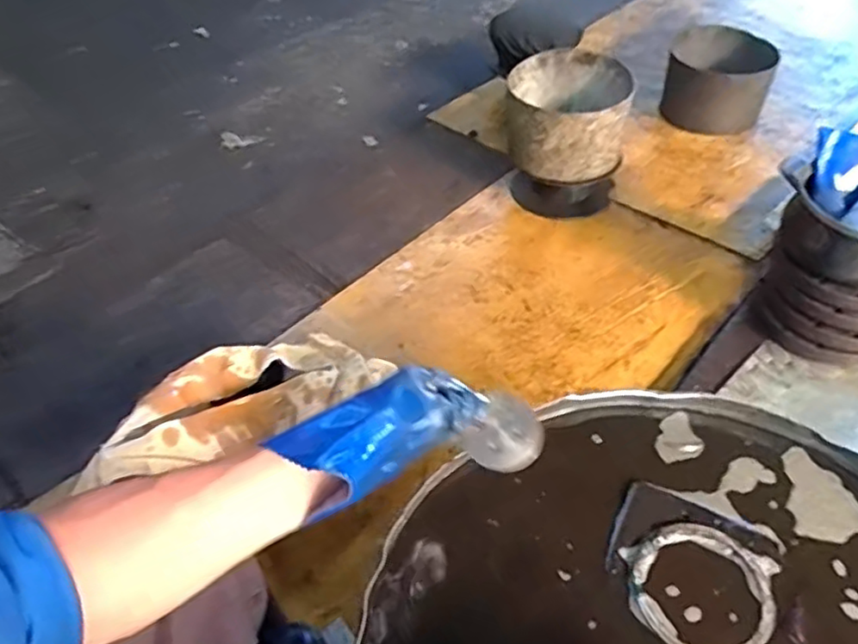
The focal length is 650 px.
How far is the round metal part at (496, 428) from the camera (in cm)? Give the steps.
Edge pixels: (476, 418), (536, 460)
Actual span ~ 6.5 cm
Apparent span = sqrt((536 - 476)**2 + (460 - 418)**2) = 73 px
Distance = focal length * actual span / apparent span = 650 * 6.5 / 73 = 57.9 cm
